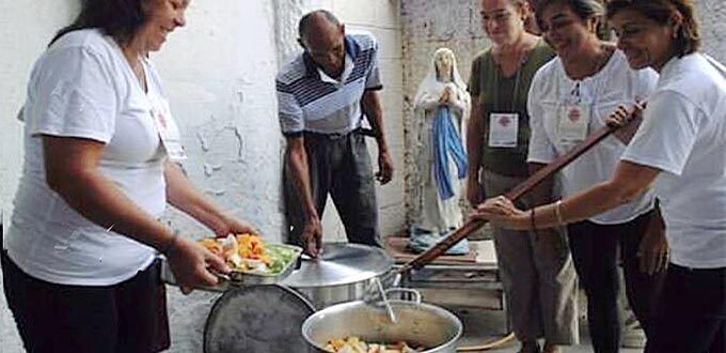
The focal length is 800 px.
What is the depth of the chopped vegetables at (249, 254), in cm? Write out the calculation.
Endpoints: (199, 243), (300, 254)
Real span ≈ 21.8 cm
Span in the image = √((300 − 199)² + (254 − 243)²) = 102 px
Depth = focal length × real span ÷ span in the image = 800 × 21.8 ÷ 102 = 171.0 cm
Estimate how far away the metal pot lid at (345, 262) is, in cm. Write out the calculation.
Endpoints: (292, 272), (394, 263)
Real span ≈ 28.7 cm
Span in the image = √((394 − 292)² + (272 − 263)²) = 102 px
Depth = focal length × real span ÷ span in the image = 800 × 28.7 ÷ 102 = 225.1 cm
